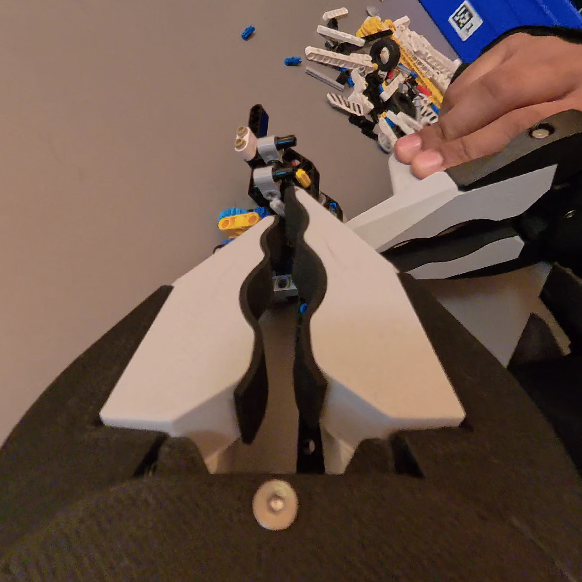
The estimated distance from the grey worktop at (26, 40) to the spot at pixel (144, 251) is 0.133 m.
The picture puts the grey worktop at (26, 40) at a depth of 0.183 m.
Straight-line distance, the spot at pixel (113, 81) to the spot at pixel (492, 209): 0.212 m.
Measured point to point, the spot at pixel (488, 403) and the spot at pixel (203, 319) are 0.058 m apart.
